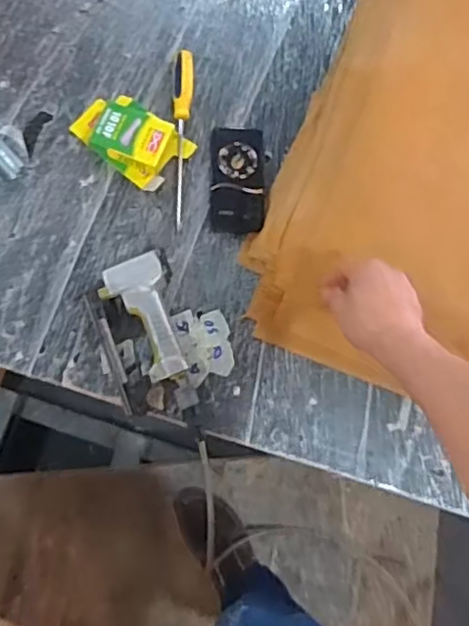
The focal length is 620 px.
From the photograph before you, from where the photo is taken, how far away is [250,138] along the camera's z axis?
93.1cm

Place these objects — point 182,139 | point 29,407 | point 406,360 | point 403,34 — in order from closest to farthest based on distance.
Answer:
point 406,360
point 403,34
point 182,139
point 29,407

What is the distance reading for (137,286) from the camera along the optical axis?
843mm

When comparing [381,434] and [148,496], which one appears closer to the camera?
[381,434]

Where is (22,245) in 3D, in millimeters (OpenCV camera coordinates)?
(-308, -97, 869)

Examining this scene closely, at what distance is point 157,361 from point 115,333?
2.92 inches

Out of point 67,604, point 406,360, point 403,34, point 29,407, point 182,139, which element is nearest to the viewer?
point 406,360

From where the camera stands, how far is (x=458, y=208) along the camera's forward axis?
33.77 inches

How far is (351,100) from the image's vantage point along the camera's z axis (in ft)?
2.692

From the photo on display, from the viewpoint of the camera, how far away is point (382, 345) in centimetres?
60.1

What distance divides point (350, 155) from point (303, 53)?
0.885 feet

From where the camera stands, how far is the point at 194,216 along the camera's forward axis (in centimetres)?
90.8

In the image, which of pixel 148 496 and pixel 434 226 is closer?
pixel 434 226

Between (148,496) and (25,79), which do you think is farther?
(148,496)

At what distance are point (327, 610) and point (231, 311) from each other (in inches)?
28.25

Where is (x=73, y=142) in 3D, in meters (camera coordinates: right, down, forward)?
(-0.246, -0.260, 0.899)

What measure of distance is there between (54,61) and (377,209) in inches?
21.67

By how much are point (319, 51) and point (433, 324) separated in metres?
0.467

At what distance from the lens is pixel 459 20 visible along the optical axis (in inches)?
32.68

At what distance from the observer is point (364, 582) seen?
1.335 meters

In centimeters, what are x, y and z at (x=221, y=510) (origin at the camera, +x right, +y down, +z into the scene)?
(-3.1, 37.4, 130.4)

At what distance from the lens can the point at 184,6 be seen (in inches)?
37.30

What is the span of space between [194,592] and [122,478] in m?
0.240
